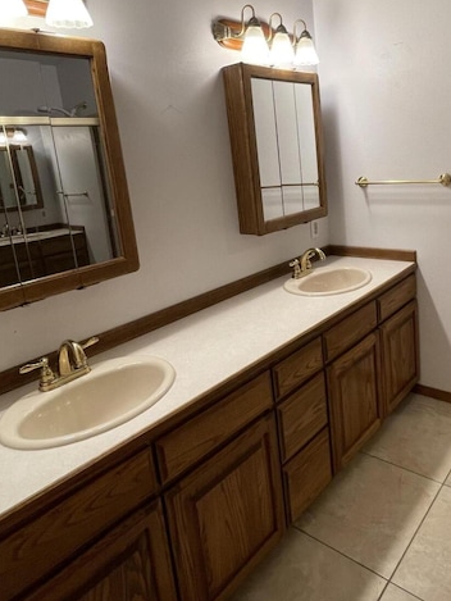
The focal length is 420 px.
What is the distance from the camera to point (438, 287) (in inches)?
82.1

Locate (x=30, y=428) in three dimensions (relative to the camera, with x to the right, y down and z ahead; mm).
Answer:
(-506, 323, 1271)

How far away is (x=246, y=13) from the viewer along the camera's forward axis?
1.77 metres

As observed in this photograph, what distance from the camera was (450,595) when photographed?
55.2 inches

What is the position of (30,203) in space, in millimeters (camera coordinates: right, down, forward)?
(-572, -306, 1319)

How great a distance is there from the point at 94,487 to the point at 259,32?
174cm

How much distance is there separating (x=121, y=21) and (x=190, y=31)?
12.0 inches

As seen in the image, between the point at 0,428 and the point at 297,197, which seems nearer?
the point at 0,428

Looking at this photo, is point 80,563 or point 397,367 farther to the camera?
point 397,367

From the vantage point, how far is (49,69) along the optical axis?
50.0 inches

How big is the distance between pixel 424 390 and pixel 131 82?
2.14 m

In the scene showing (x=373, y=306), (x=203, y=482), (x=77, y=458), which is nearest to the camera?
(x=77, y=458)

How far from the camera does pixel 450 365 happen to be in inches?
86.5

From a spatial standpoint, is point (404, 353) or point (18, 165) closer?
point (18, 165)

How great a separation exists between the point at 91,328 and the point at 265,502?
2.71 ft

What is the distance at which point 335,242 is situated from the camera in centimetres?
243

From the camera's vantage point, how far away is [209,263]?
185 centimetres

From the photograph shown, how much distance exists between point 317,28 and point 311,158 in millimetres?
732

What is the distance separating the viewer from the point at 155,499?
117 centimetres

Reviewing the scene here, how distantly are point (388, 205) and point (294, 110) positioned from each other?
713mm

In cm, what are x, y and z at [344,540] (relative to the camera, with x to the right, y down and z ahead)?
(46, 87, 166)

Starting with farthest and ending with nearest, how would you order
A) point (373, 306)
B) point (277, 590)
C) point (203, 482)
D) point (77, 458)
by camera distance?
point (373, 306)
point (277, 590)
point (203, 482)
point (77, 458)

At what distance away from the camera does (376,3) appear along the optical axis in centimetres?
182
